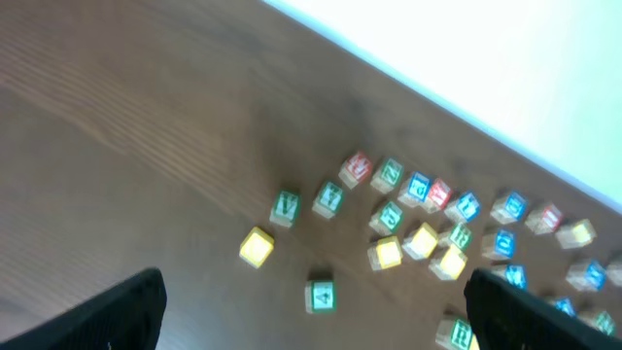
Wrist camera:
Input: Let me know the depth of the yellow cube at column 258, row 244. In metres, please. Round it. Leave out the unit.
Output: 0.38
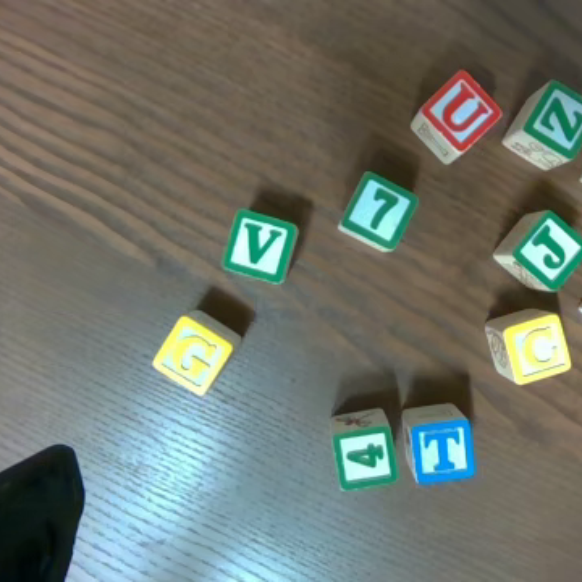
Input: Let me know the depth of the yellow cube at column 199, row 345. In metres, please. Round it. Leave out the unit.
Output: 0.26
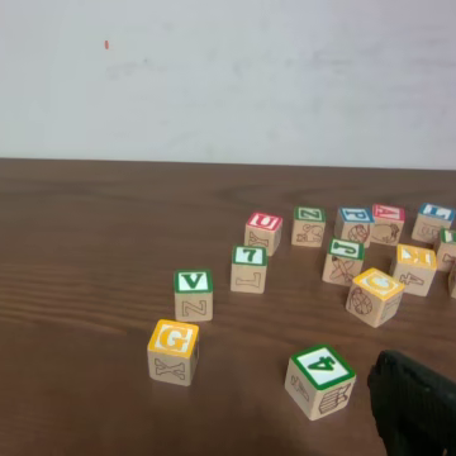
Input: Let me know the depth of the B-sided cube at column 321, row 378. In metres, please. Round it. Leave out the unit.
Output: 0.25
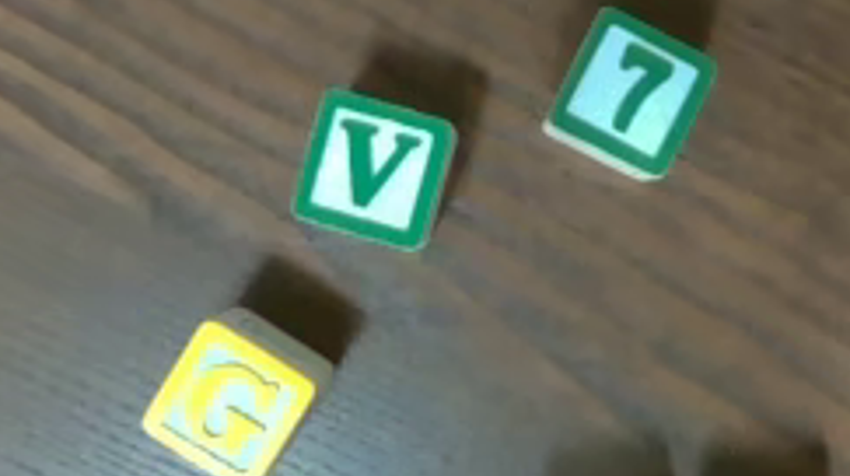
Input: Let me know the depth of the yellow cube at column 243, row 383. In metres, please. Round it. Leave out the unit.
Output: 0.26
